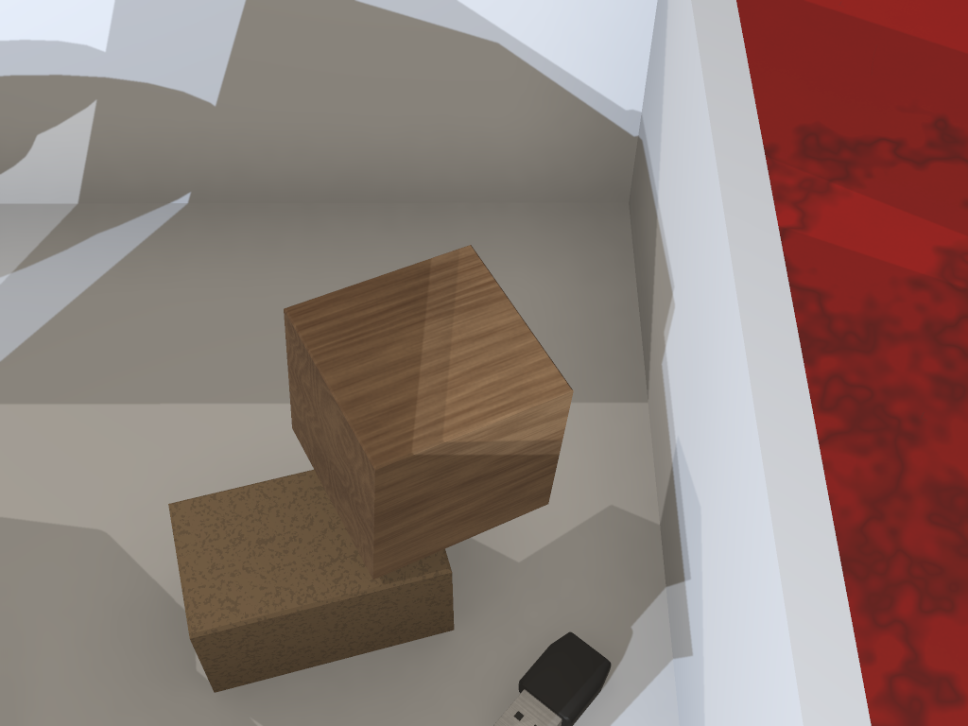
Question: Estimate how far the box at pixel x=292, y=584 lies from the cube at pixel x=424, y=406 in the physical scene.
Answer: 6.1 cm or so.

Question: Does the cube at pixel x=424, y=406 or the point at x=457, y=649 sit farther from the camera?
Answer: The point at x=457, y=649, it's more distant.

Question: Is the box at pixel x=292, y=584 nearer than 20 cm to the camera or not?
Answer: Nope.

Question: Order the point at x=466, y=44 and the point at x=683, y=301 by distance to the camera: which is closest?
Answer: The point at x=683, y=301, it seems.

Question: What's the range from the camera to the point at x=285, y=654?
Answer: It's roughly 31.3 cm from the lens.

